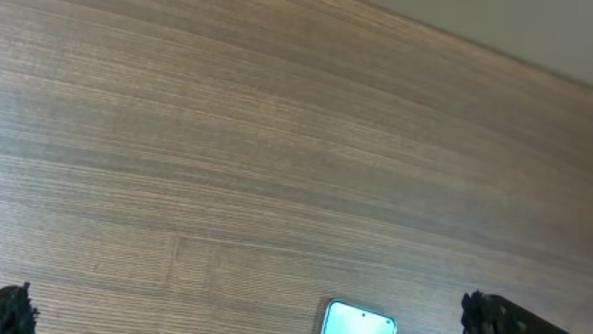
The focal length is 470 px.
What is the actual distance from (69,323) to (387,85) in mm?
374

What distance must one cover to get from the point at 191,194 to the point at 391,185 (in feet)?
0.666

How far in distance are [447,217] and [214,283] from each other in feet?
0.831

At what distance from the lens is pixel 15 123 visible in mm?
354

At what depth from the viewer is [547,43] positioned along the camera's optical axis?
1.816ft

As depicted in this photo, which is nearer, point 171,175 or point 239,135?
point 171,175

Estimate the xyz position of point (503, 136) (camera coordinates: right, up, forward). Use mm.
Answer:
(236, 35, 551)

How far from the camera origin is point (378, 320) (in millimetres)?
433

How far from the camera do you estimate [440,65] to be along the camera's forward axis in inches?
21.11

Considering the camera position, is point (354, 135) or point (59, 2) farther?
point (354, 135)

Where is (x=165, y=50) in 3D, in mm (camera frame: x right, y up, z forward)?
(-121, 106, 414)

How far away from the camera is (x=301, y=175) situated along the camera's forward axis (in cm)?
44.2

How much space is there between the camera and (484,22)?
0.528 meters

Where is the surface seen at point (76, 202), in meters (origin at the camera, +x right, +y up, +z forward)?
(-0.177, -0.029, 0.361)

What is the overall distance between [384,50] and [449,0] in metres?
0.084

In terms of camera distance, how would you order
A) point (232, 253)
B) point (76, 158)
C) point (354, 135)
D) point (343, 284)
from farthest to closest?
point (354, 135) > point (343, 284) > point (232, 253) > point (76, 158)

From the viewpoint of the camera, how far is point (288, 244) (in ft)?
1.390

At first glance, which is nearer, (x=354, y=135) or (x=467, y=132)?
(x=354, y=135)

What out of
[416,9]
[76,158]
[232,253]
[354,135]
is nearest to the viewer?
[76,158]

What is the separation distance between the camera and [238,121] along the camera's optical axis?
428 mm

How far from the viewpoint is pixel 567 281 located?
0.544m

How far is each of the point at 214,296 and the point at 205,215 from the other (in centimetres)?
6.7

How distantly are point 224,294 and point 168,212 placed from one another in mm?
84
